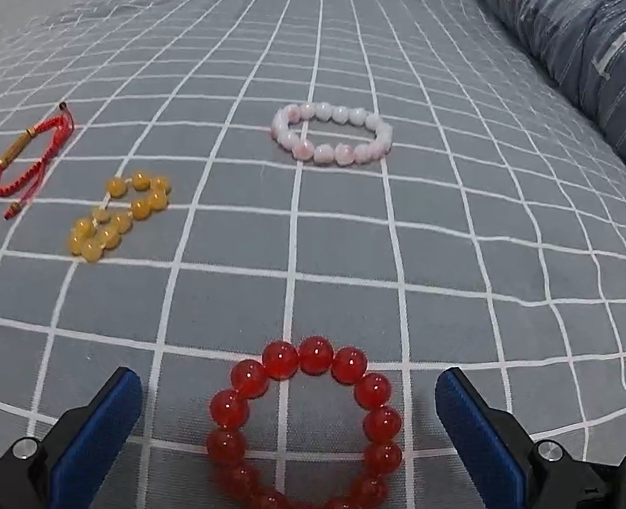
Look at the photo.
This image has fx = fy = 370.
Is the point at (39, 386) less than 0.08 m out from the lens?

No.

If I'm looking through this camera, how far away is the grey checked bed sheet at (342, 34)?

Around 37.9 cm.

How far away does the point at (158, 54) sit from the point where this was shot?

Around 28.6 cm.

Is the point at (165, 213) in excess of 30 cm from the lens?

No.

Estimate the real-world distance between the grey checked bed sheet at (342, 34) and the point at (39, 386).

It's about 43.9 cm.

